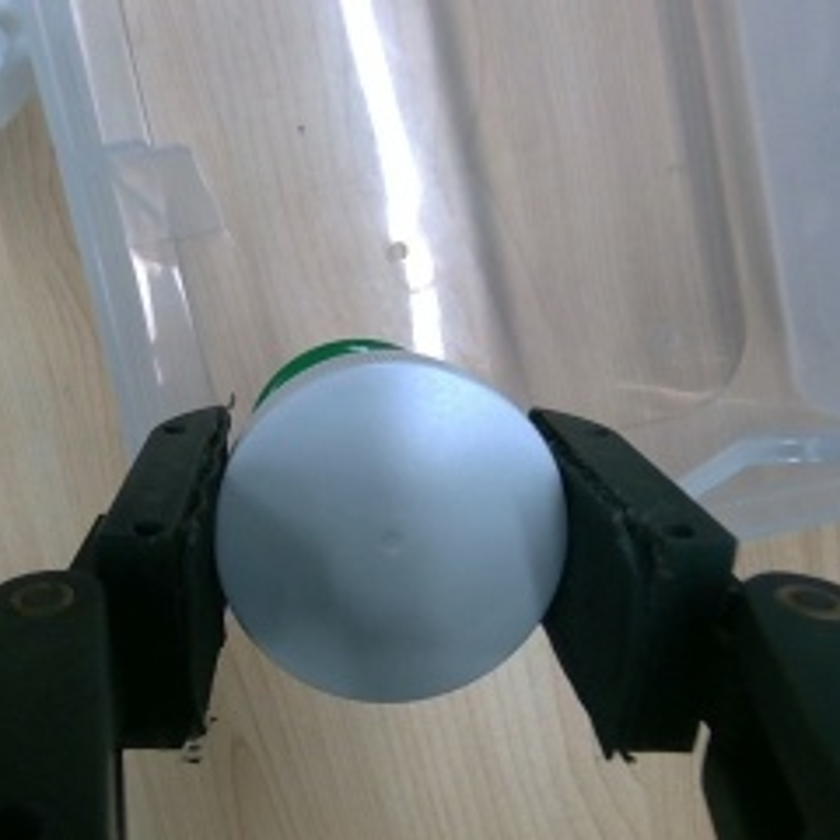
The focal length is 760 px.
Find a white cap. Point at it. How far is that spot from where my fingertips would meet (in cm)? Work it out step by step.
Where the fingertips would meet: at (370, 463), depth ~ 11.2 cm
White cap: at (390, 498), depth ~ 8.4 cm
Ahead = object depth - fingertip depth = 8.4 - 11.2 = -2.8 cm
Right of the fingertips ~ 0.0 cm
Down from the fingertips ~ 0.2 cm
Straight-line distance = sqrt(ahead**2 + right**2 + down**2) = sqrt((-2.8)**2 + 0.0**2 + 0.2**2) = 2.8 cm
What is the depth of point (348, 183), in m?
0.239
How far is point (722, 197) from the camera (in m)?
0.244
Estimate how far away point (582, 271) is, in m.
0.244
